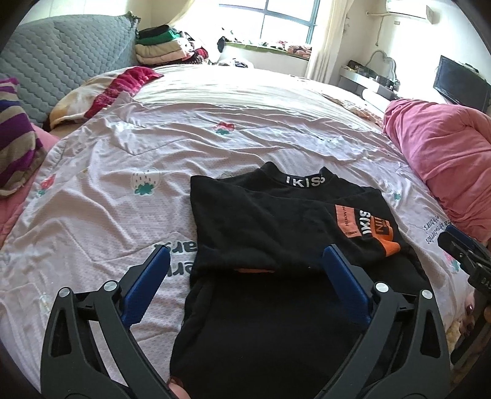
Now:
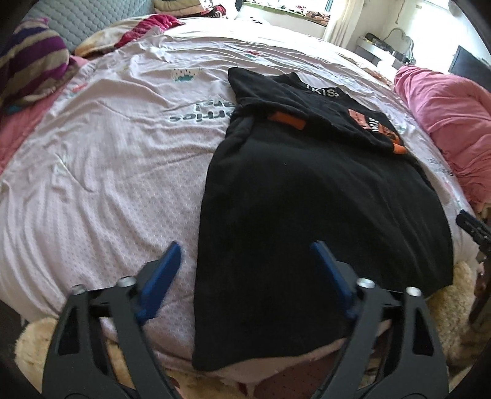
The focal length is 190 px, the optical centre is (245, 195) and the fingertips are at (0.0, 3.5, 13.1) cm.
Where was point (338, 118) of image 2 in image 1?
[319, 238]
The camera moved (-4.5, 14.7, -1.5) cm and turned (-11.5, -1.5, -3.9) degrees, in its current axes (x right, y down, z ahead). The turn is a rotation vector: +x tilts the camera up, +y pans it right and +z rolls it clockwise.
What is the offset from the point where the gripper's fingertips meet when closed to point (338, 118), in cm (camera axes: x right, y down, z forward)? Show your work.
Match in image 1: (319, 238)
Lens distortion: too large to triangulate
Depth ≈ 27.0 cm
Right of the camera ≈ 15.6 cm
Down from the camera ≈ -12.9 cm
Offset = (right, down, depth) − fingertips = (15.6, -12.9, 27.0) − (0.0, 3.5, 13.1) = (15.6, -16.4, 13.9) cm
Between the fingers? no
